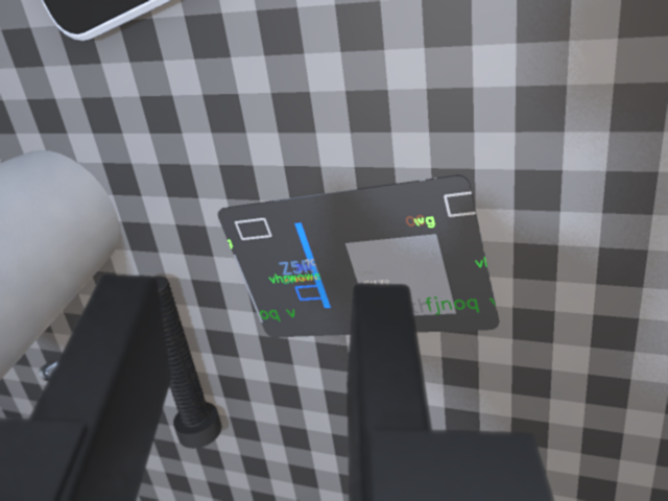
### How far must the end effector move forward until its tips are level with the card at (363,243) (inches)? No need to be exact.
4 in forward.

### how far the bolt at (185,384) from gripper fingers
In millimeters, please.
156 mm in a straight line.

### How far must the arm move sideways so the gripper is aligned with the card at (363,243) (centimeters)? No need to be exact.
2 cm right, approximately.

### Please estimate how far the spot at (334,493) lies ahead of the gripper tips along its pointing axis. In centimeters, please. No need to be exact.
Approx. 9 cm.

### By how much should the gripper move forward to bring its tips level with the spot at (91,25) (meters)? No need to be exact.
Around 0.11 m to go.

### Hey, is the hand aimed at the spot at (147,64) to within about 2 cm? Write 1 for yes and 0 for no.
0

